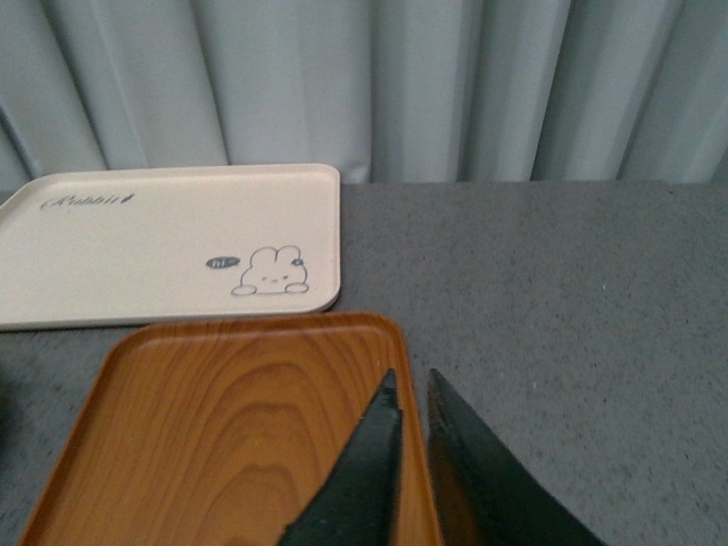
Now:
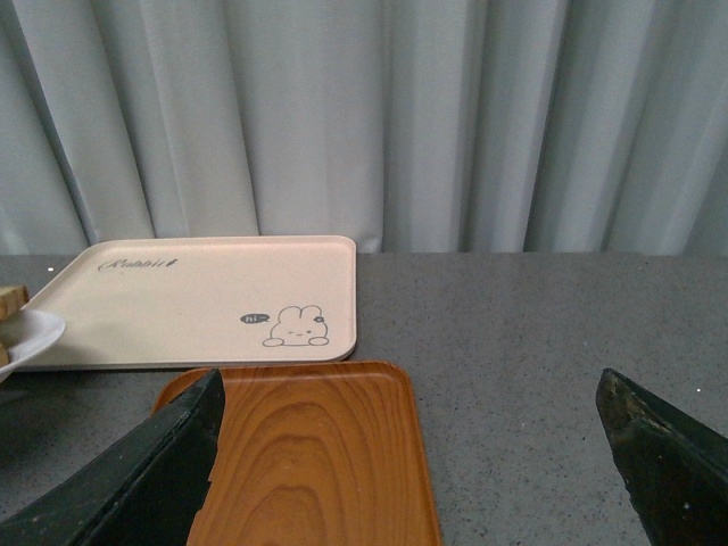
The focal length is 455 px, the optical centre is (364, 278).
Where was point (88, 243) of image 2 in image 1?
[28, 177]
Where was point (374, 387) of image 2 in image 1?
[361, 343]
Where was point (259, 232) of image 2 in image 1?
[228, 161]
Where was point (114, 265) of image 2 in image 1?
[60, 203]
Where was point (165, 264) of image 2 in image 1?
[120, 200]
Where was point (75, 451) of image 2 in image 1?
[6, 427]
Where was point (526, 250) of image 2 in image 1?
[534, 179]
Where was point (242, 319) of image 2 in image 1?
[208, 263]
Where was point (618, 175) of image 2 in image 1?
[646, 88]
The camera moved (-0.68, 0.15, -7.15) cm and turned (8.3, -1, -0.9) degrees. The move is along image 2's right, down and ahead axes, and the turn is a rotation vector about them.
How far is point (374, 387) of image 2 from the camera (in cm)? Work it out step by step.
In image 1: (361, 343)
Lens distortion: small
With the camera's turn undone = (361, 343) rotated by (-8.3, 1, 0.9) degrees = (367, 412)
Shift in y = 412 - 387 = 25 px
Pixels from centre = 412 - 278 = 134 px
Depth = (focal length × move down - pixels from centre × move ahead) / shift = (455 × 0.15 - 134 × (-7.15)) / 25 = (68.25 - (-958.1)) / 25 = 1026.35 / 25 = 41.1 cm
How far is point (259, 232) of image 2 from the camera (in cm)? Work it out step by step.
In image 1: (228, 161)
Lens distortion: small
With the camera's turn undone = (228, 161) rotated by (-8.3, 1, 0.9) degrees = (241, 228)
Shift in x = 241 - 259 = -18 px
Pixels from centre = 241 - 364 = -123 px
Depth = (focal length × move right - pixels from centre × move ahead) / shift = (455 × (-0.68) - (-123) × (-7.15)) / (-18) = (-309.4 - 879.45) / (-18) = -1188.85 / (-18) = 66.0 cm
